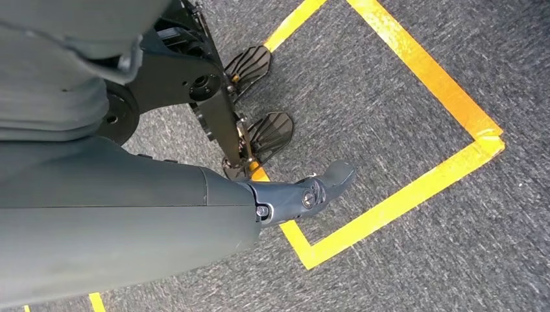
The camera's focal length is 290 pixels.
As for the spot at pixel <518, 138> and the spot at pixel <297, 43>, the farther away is the spot at pixel <297, 43>.
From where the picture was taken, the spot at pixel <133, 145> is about 909 mm away.
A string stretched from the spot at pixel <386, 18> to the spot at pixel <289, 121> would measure 285 mm.
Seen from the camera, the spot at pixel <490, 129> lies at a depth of 488 mm.
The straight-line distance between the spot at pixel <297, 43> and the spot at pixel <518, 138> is 459 mm.
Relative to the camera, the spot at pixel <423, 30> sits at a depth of 546 mm.
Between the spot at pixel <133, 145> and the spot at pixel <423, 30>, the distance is 838 mm.
